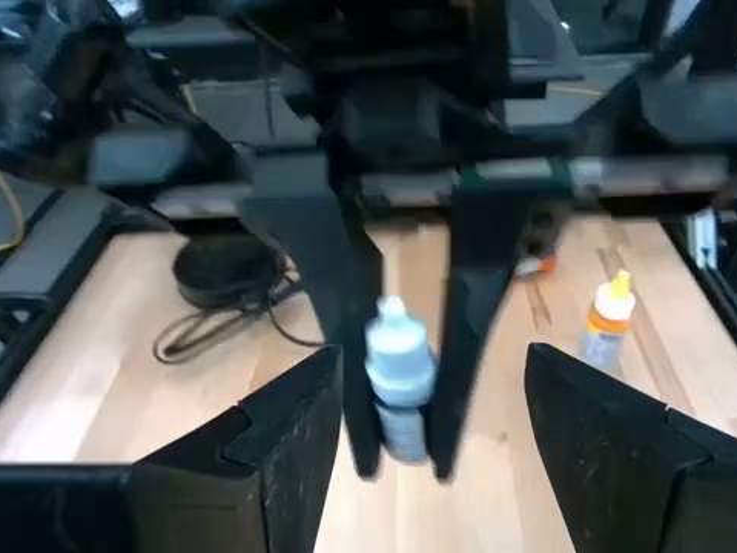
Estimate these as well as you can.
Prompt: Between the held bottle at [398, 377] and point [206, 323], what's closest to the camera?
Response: The held bottle at [398, 377].

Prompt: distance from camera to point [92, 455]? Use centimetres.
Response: Approximately 44.3 centimetres.

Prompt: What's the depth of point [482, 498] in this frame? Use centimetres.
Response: Approximately 38.2 centimetres.

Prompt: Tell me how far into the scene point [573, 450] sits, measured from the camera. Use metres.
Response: Approximately 0.082 metres.

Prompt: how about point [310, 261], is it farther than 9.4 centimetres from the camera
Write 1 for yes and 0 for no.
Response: 1

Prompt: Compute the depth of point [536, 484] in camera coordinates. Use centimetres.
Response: Approximately 38.5 centimetres.

